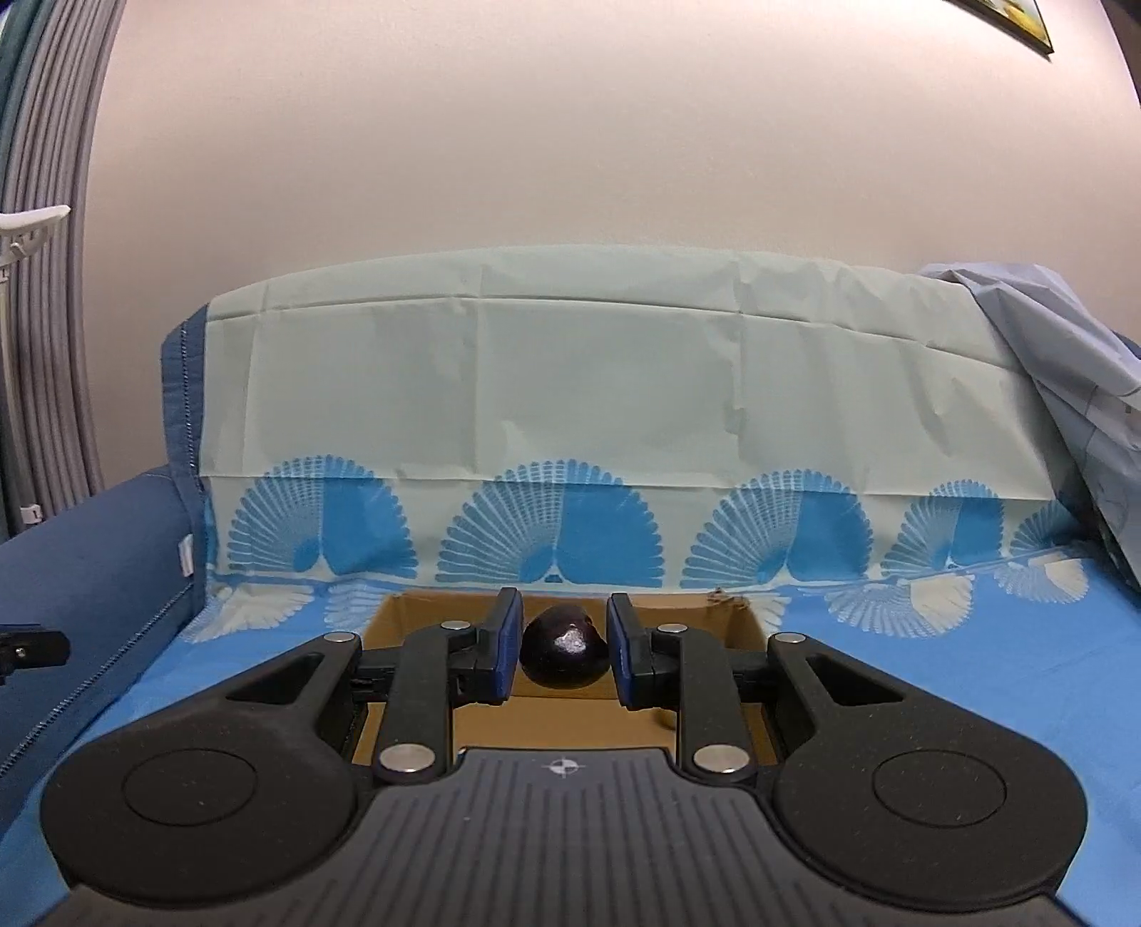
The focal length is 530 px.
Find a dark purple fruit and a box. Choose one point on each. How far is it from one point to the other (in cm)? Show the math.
Dark purple fruit: at (564, 652), depth ≈ 12.5 cm
Box: at (536, 719), depth ≈ 40.9 cm
Offset across the image ≈ 15.8 cm
Depth offset = 40.9 - 12.5 = 28.4 cm
Total distance = √(offset across the image² + depth offset²) = √(15.8² + 28.4²) = 32.5 cm
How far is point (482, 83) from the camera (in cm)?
67.0
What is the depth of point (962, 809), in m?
0.038
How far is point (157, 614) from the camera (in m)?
0.498
